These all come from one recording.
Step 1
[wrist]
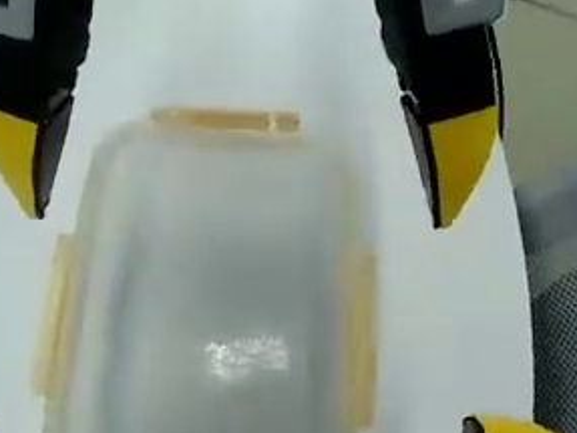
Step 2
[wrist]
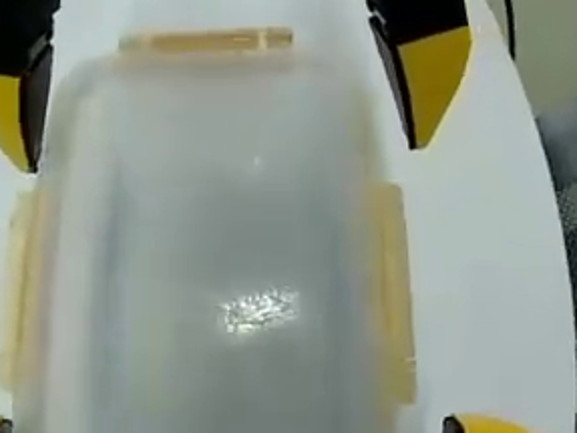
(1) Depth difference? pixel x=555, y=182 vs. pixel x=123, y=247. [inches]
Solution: 1.7 inches
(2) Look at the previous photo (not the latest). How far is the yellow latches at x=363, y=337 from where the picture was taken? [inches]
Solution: 8.4 inches
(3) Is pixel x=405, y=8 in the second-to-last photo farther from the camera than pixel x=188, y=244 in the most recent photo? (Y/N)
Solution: N
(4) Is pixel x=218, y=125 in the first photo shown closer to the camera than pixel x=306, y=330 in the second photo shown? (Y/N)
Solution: N
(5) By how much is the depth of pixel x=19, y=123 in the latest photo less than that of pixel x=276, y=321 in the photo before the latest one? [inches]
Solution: 4.4 inches
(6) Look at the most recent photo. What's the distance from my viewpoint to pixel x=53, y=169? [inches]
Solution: 7.7 inches
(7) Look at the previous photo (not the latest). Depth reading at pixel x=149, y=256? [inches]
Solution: 8.7 inches
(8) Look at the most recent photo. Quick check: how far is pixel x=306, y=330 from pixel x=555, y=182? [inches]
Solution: 7.2 inches
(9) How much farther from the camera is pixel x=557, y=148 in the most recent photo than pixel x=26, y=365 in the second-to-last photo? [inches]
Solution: 1.4 inches
